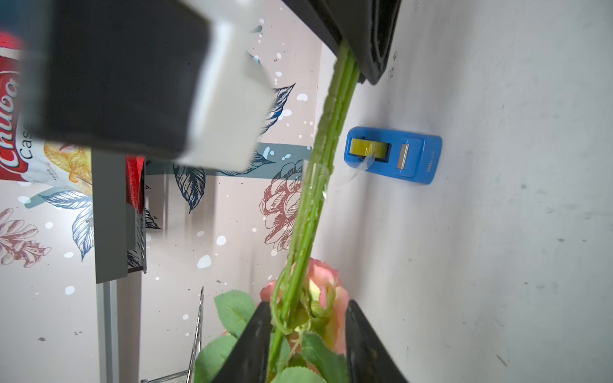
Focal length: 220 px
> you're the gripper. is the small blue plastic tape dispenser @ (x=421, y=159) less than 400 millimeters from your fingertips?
Yep.
